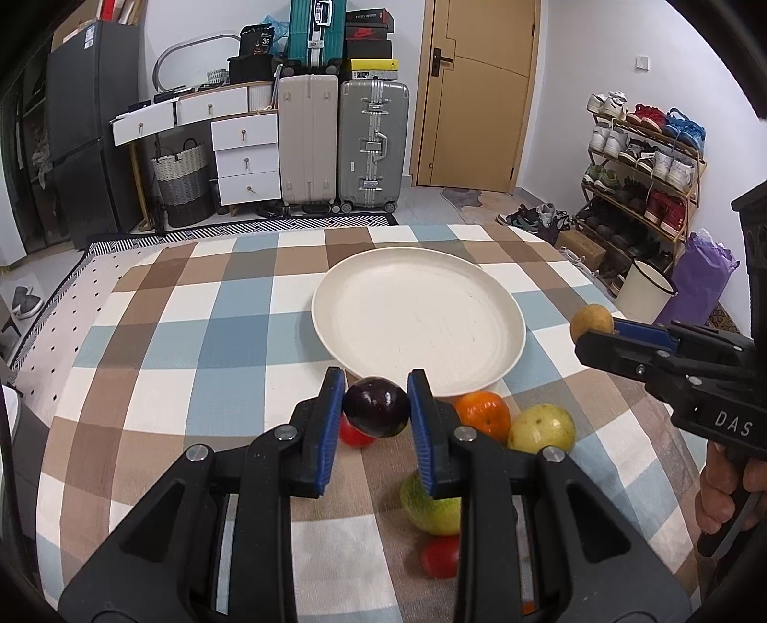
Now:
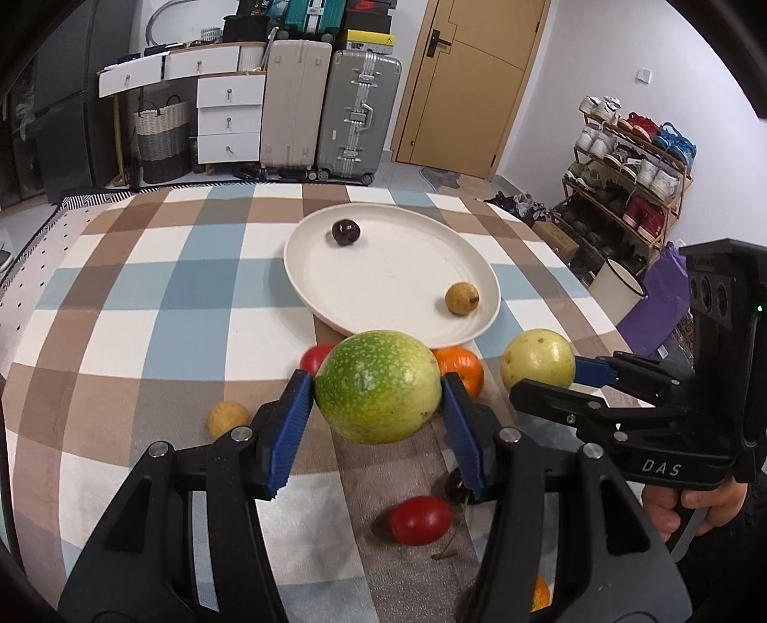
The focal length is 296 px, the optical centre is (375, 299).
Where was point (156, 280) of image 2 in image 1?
[190, 339]
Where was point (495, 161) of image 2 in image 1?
[514, 173]
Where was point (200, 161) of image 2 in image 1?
[223, 202]
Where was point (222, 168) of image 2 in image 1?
[246, 208]
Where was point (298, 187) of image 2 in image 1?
[321, 233]
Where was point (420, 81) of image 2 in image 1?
[429, 102]
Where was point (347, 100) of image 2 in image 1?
[360, 131]
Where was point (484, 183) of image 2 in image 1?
[506, 197]
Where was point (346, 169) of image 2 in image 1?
[369, 199]
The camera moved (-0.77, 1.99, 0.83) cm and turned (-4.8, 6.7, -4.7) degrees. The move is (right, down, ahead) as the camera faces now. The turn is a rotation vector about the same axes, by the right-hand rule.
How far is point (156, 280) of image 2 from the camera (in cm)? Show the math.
Same point in image 1: (190, 339)
Lens distortion: too large to triangulate
Estimated depth ≈ 21.1 cm
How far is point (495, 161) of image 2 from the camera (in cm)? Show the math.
Same point in image 1: (514, 173)
Lens distortion: too large to triangulate
Estimated depth ≈ 212.2 cm
